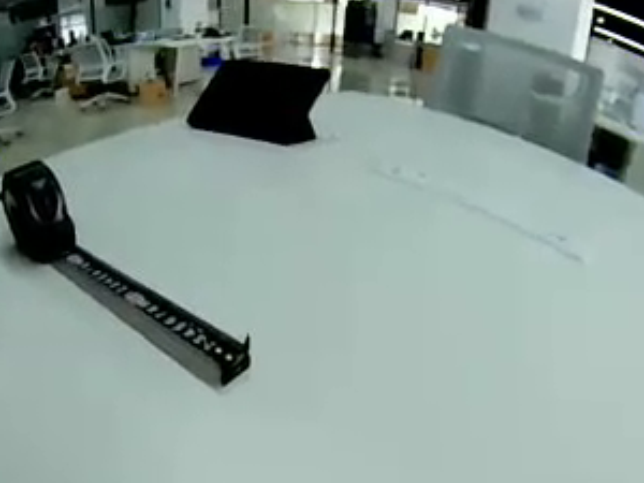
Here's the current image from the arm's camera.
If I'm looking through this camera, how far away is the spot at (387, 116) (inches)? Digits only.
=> 35.1
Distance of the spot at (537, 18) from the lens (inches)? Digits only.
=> 163.7
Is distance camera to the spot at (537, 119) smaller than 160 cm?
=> Yes.
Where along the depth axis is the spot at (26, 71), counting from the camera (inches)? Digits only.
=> 168.2
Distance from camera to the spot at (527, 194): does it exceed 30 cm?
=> Yes.
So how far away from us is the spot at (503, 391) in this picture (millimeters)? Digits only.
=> 266
